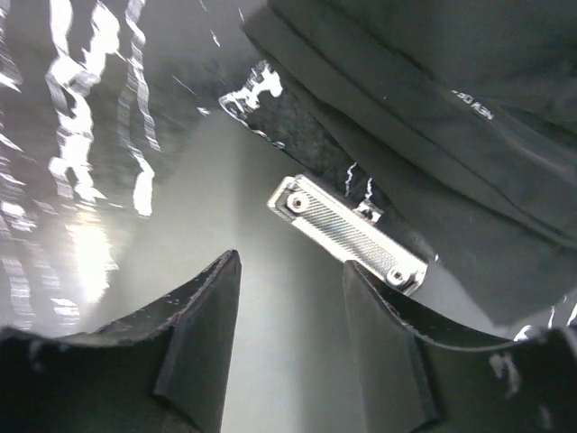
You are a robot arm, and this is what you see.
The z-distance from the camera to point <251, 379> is 0.237 m.
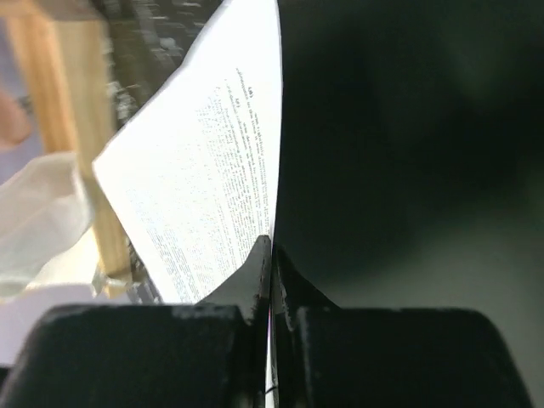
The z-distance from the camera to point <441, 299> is 0.181 m.
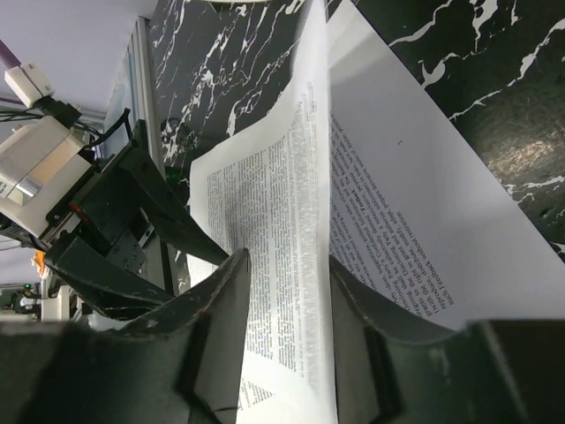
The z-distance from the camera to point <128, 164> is 0.244 m.
